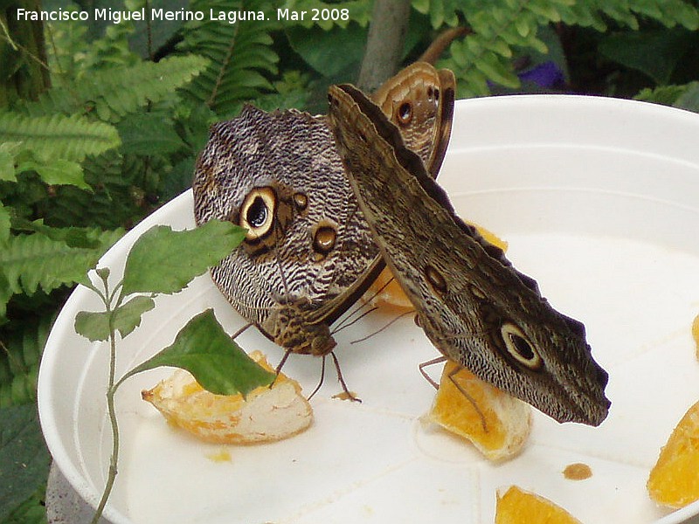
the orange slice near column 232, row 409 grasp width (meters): 0.03
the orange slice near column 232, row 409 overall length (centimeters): 6
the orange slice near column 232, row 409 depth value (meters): 0.48
